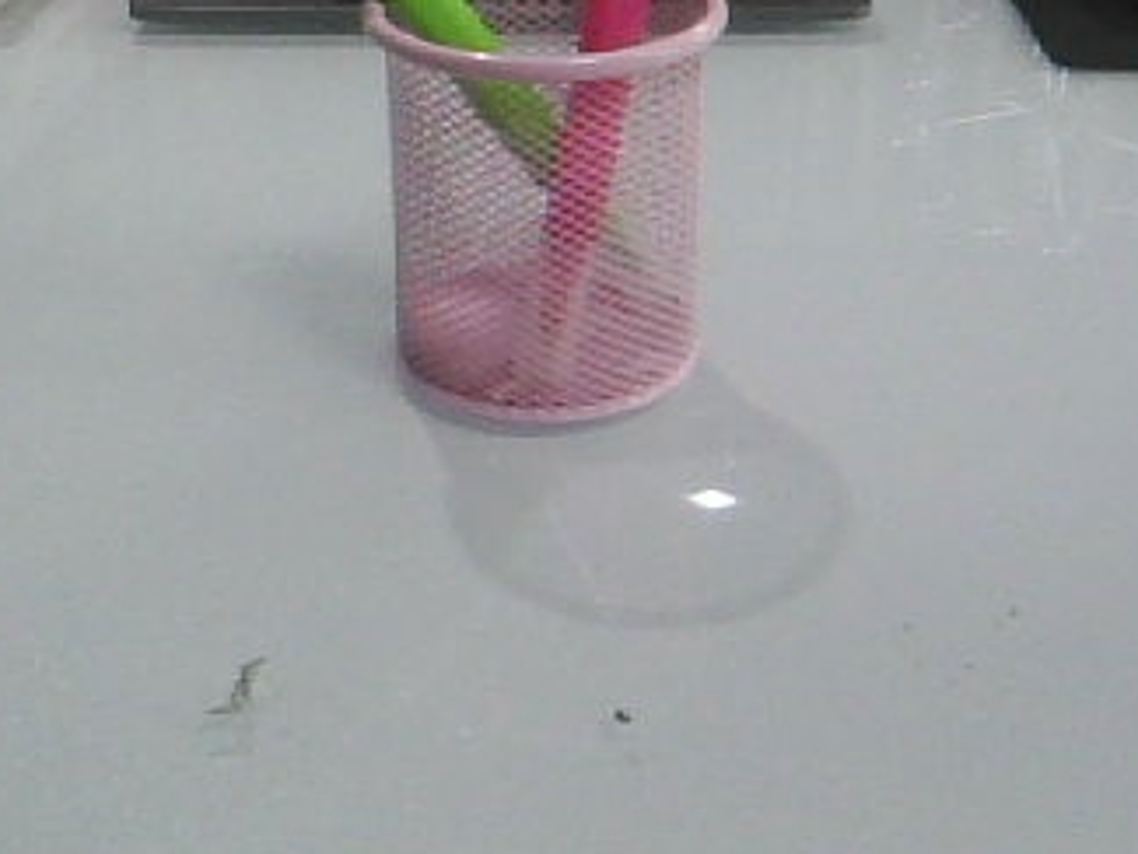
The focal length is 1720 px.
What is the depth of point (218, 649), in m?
0.359
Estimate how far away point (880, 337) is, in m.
0.475
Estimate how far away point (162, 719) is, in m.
0.340
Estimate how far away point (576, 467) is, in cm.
42.1
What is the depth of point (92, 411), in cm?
44.3
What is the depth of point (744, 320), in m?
0.489
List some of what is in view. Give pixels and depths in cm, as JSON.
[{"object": "pink mesh pen holder", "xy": [547, 211], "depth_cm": 40.7}]
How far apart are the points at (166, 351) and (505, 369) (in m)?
0.106
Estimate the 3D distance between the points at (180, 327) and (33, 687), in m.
0.148
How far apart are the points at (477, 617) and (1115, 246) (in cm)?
25.4
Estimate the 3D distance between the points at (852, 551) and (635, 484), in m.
0.055
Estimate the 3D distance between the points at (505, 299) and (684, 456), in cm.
5.9
